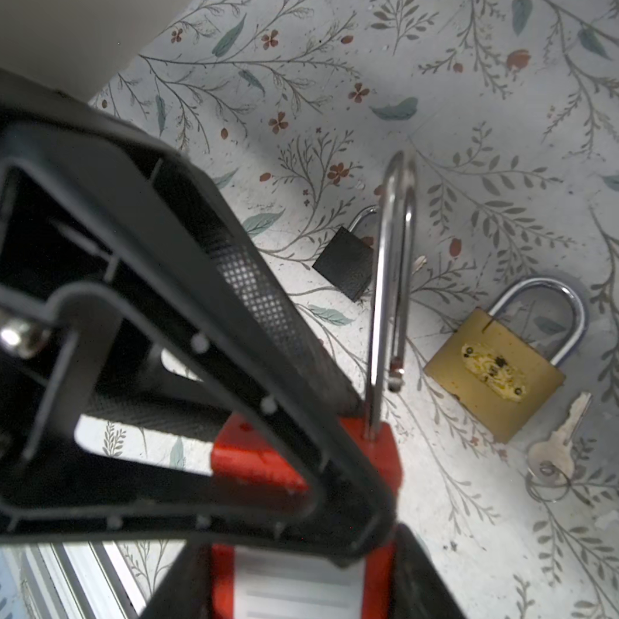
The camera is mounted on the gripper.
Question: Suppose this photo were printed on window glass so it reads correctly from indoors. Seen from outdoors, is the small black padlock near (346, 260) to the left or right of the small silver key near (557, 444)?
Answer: right

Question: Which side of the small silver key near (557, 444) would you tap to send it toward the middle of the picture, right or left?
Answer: right

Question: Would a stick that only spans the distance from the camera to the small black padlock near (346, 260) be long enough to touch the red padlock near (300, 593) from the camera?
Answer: yes

